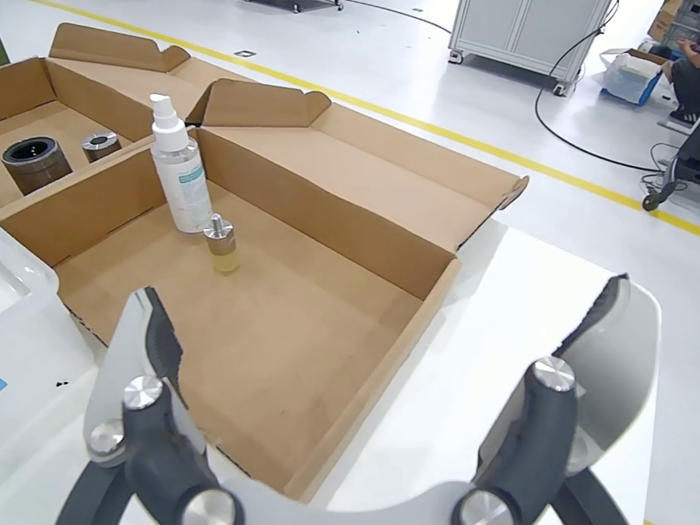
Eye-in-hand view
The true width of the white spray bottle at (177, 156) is 0.040 m.
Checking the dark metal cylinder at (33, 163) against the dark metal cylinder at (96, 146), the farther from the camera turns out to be the dark metal cylinder at (96, 146).
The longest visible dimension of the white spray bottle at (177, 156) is 0.137 m.
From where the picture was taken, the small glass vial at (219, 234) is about 0.332 m away.
